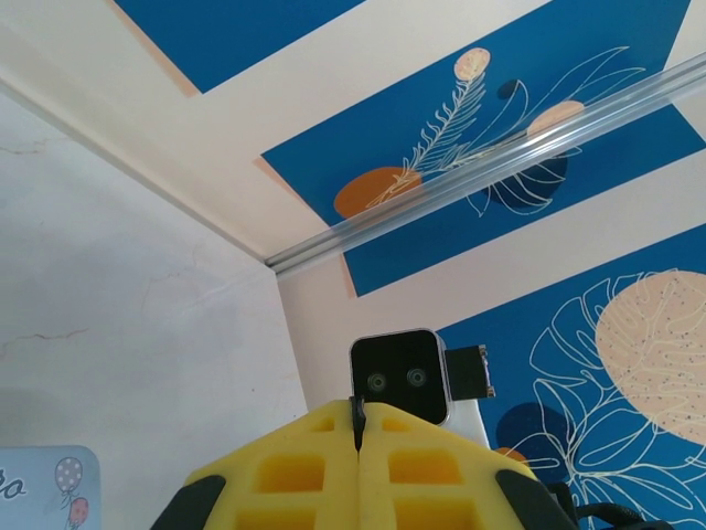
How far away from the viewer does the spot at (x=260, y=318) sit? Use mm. 691mm from the camera.
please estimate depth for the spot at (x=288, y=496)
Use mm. 59mm, roughly.
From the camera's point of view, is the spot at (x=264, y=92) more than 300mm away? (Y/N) Y.
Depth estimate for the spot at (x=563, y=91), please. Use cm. Depth: 69.2cm.
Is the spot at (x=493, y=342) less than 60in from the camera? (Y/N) Y.
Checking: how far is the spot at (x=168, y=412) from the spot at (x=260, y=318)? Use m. That's roughly 0.281m.
